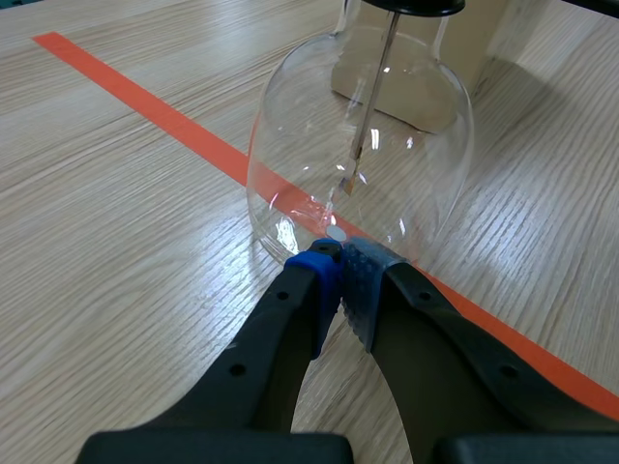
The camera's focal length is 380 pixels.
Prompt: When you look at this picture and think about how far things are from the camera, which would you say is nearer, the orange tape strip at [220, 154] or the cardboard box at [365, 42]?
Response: the cardboard box

